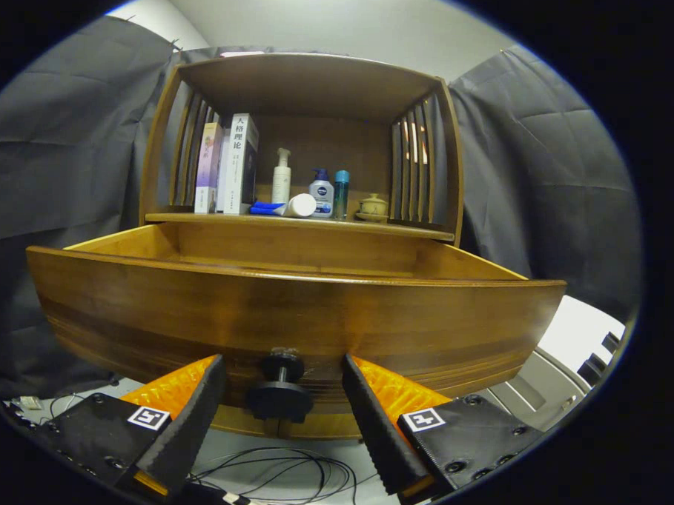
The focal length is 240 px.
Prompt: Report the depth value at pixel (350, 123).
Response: ~666 mm.

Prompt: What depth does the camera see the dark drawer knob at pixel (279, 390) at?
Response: ~106 mm.

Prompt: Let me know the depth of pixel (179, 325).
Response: ~123 mm.

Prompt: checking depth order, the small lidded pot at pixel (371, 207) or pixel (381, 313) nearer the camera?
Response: Pixel (381, 313).

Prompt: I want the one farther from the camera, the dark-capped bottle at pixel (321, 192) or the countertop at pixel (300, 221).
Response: The dark-capped bottle.

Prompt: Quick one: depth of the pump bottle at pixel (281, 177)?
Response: ~555 mm.

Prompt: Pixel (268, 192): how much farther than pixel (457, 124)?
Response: ~294 mm.

